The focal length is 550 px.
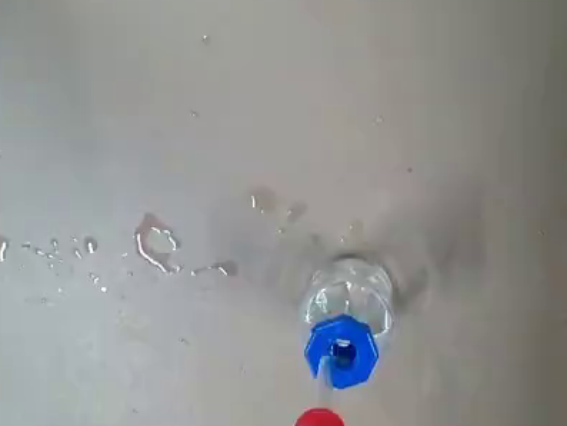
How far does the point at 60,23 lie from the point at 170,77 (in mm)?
78

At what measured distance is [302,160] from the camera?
1.188 feet

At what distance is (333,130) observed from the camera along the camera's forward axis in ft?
1.168

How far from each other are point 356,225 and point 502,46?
0.141m

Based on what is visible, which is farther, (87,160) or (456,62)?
(87,160)

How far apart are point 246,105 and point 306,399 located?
0.205 metres

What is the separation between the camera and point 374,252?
0.361 m

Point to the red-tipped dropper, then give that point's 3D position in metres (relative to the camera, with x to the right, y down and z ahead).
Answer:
[319,422], at (0.010, 0.061, 0.156)

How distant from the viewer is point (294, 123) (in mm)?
360

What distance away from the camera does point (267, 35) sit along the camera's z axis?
35.6 centimetres

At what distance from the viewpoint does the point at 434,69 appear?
340 millimetres

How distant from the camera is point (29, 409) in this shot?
424mm

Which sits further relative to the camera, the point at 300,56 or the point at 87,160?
the point at 87,160

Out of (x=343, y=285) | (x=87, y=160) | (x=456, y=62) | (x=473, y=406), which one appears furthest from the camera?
(x=87, y=160)

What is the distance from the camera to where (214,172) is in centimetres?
37.4

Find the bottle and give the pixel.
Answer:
[347, 306]

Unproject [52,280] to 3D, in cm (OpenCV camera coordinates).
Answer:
(-16.1, 4.9, 40.5)

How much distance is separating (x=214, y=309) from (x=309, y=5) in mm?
207

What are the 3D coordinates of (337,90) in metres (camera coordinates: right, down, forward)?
(0.035, -0.076, 0.353)
